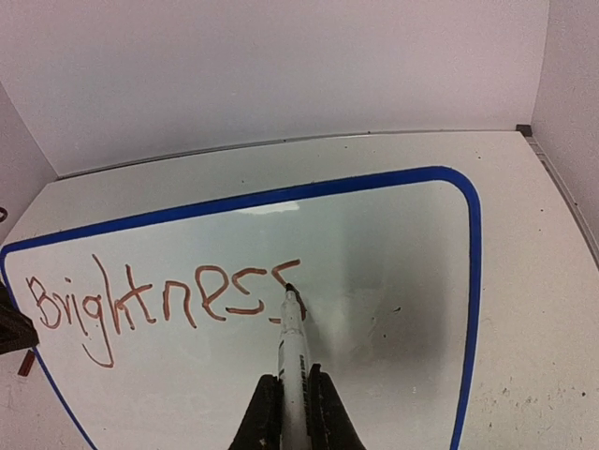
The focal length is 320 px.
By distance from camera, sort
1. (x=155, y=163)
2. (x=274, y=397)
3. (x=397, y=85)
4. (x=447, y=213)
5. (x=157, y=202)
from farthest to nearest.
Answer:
(x=155, y=163), (x=157, y=202), (x=397, y=85), (x=447, y=213), (x=274, y=397)

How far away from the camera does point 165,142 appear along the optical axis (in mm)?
633

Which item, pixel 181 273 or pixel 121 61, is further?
pixel 121 61

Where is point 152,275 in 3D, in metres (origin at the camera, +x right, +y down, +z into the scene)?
(-0.069, 0.025, 0.147)

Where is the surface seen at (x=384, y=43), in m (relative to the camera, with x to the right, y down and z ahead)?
(0.140, -0.276, 0.425)

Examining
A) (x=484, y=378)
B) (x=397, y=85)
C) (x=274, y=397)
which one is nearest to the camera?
(x=274, y=397)

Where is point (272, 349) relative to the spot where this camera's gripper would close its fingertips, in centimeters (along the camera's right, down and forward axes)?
(-1.2, 1.0, 5.9)

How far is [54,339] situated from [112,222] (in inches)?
4.54

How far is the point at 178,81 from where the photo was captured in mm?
527

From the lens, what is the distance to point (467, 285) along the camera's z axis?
5.29 inches

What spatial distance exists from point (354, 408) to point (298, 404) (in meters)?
0.108

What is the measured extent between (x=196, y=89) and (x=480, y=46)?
1.606ft

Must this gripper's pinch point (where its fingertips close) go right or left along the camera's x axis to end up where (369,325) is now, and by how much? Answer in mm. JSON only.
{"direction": "right", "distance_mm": 34}

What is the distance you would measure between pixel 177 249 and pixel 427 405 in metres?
0.160

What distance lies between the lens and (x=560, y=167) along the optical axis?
14.06 inches

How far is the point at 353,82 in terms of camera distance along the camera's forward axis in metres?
0.485

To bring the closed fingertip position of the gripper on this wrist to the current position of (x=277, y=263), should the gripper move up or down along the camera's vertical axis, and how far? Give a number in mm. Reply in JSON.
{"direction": "up", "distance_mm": 34}

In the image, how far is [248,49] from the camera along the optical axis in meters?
0.469

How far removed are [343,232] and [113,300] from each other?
4.98 inches

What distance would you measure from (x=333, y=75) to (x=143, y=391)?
492 millimetres

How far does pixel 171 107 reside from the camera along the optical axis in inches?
22.42

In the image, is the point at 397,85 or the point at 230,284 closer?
the point at 230,284

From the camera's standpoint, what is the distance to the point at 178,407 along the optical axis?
17.1 centimetres

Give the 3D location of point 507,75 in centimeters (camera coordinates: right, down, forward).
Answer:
(35.1, -24.3, 40.6)

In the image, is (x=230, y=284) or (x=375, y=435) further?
(x=375, y=435)

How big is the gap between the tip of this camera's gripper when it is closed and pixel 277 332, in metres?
0.056

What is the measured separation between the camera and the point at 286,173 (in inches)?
18.89
